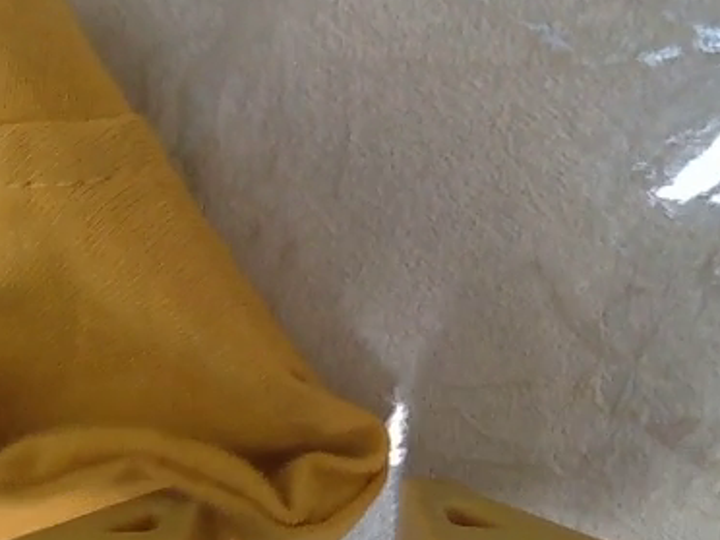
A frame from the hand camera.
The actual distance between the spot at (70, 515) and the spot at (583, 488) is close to 6.3 cm.
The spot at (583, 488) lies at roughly 9.8 cm from the camera.
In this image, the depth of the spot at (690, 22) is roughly 7.6 cm.
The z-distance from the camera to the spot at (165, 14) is 7.9 cm.
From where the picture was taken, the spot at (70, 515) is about 9.0 cm away.
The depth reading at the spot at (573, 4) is 7.6 cm.
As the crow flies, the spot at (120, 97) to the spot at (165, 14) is 1.0 cm.
